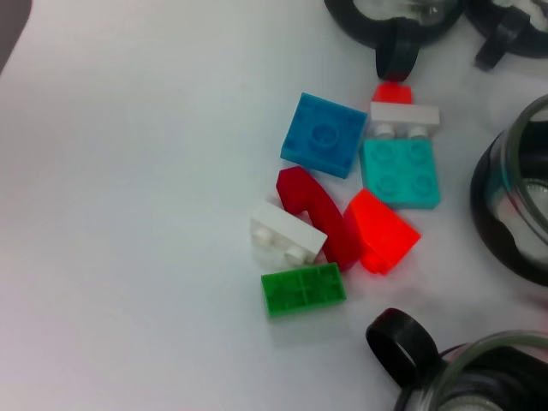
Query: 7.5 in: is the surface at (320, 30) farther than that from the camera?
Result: Yes.
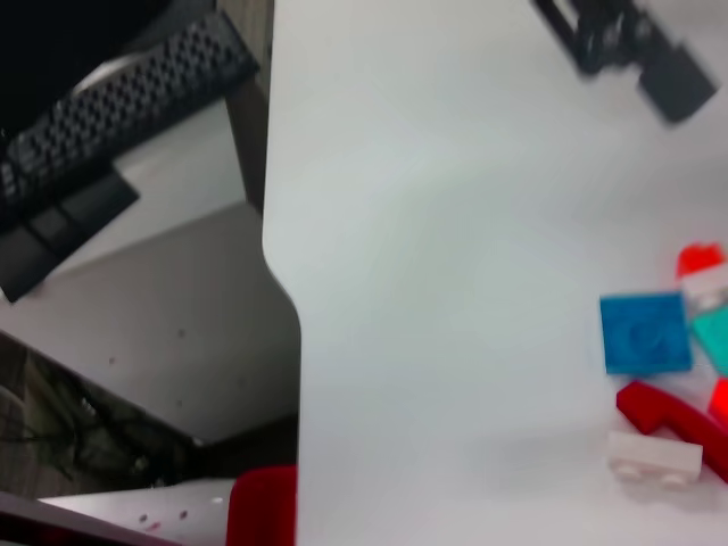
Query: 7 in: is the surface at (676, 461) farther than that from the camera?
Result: Yes.
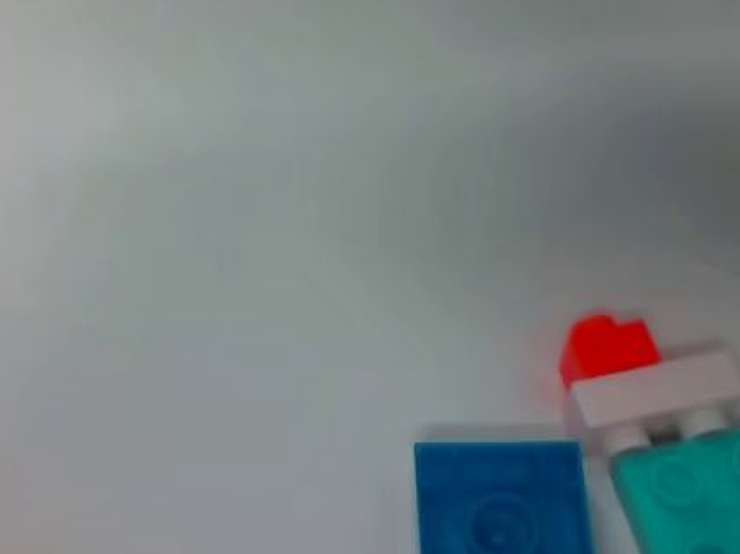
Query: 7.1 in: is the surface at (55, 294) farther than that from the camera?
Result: Yes.
